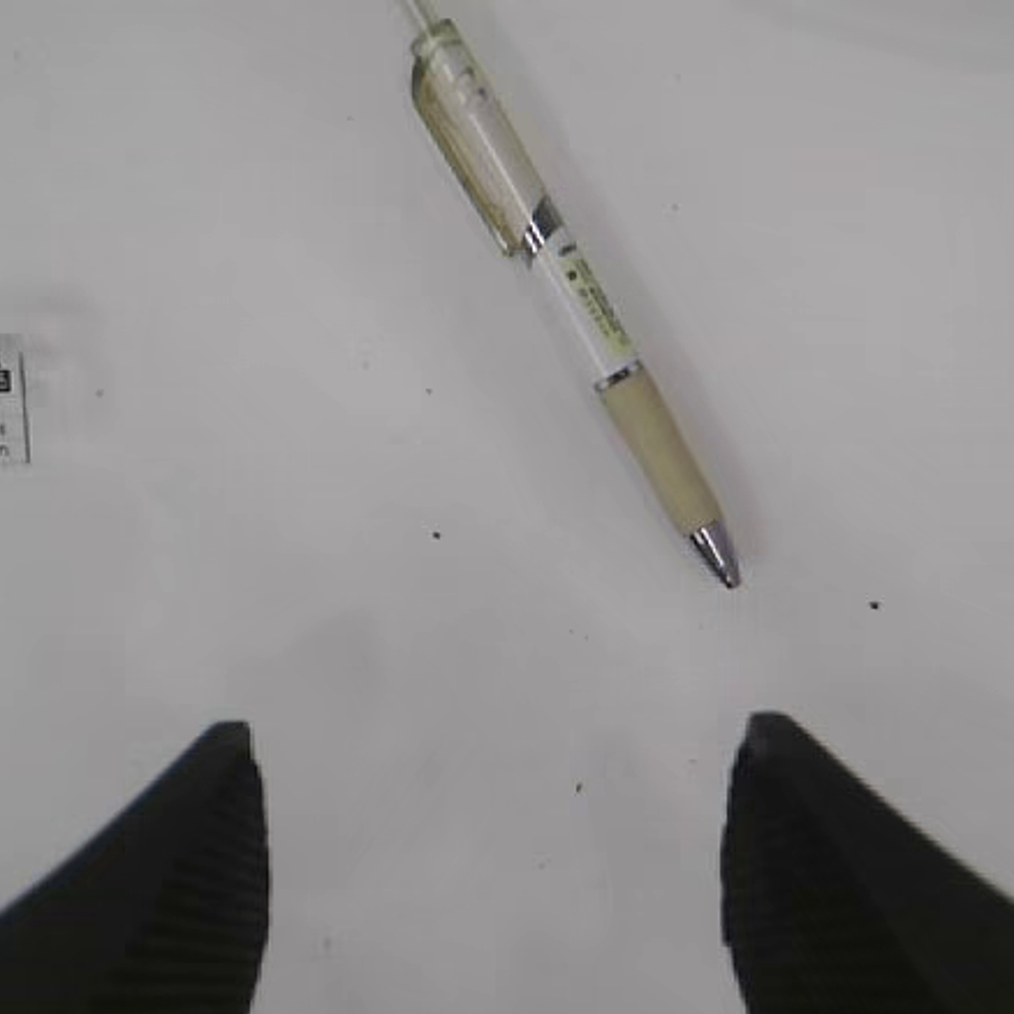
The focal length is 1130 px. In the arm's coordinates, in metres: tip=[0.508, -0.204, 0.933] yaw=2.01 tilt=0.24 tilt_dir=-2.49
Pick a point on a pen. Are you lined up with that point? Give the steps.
Pen: pixel (466, 121)
Spot straight below the gripper: (510, 508)
Error right in the picture ≈ -0.009 m
Error up in the picture ≈ 0.084 m
Picture right, in the arm's axes = (cos(yaw), sin(yaw)) = (cos(2.01), sin(2.01)) = (-0.425, 0.905)
Picture up, in the arm's axes = (-sin(yaw), cos(yaw)) = (-0.905, -0.425)
Move = error right × picture right + error up × picture up = -0.009 × (-0.425, 0.905) + 0.084 × (-0.905, -0.425) = (-0.072, -0.044) m
New position = tip + move = (0.508, -0.204) + (-0.072, -0.044) = (0.436, -0.248) m
Distance to move = √((-0.072)² + (-0.044)²) = 0.084 m
Lined up (within 0.02 m)? 0.084 ≥ 0.02, so no
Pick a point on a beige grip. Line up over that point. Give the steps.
Beige grip: pixel (637, 406)
Spot straight below the gripper: (510, 508)
Error right in the picture ≈ 0.028 m
Error up in the picture ≈ 0.024 m
Picture right, in the arm's axes = (cos(yaw), sin(yaw)) = (cos(2.01), sin(2.01)) = (-0.425, 0.905)
Picture up, in the arm's axes = (-sin(yaw), cos(yaw)) = (-0.905, -0.425)
Move = error right × picture right + error up × picture up = 0.028 × (-0.425, 0.905) + 0.024 × (-0.905, -0.425) = (-0.034, 0.015) m
New position = tip + move = (0.508, -0.204) + (-0.034, 0.015) = (0.474, -0.189) m
Distance to move = √((-0.034)² + 0.015²) = 0.037 m
Lined up before moving (within 0.02 m)? 0.037 ≥ 0.02, so no
